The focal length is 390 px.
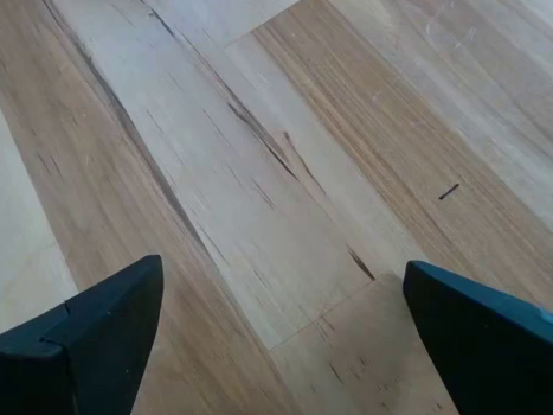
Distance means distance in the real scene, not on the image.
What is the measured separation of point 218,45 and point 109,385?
124mm

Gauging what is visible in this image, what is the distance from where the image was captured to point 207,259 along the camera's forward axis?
0.405 ft

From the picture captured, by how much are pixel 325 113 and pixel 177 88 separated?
0.187 feet

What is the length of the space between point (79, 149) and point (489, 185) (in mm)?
141

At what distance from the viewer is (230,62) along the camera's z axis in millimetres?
145

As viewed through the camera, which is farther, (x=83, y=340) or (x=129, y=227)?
(x=129, y=227)

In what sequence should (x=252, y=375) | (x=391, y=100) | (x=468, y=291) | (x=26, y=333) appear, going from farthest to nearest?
(x=391, y=100) → (x=252, y=375) → (x=468, y=291) → (x=26, y=333)

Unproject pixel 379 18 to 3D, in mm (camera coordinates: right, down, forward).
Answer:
(38, -70, 144)

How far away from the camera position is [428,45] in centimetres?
13.8

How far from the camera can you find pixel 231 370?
11.3 centimetres

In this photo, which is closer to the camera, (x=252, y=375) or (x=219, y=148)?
(x=252, y=375)

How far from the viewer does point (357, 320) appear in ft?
0.37

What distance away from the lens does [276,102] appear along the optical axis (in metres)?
0.14

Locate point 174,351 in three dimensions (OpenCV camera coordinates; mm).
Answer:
(-31, 44, 116)

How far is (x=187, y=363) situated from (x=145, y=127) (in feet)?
0.28

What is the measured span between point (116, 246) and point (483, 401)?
111 mm

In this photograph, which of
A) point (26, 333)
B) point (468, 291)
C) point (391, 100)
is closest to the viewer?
point (26, 333)

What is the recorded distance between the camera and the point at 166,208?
130 mm

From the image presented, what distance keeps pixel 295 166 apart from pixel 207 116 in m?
0.04

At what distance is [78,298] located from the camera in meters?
0.07

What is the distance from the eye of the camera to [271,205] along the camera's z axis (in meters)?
0.13

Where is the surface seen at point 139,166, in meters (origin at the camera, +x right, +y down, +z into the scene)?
(-0.050, -0.015, 0.136)

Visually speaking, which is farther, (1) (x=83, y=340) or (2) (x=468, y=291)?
(2) (x=468, y=291)
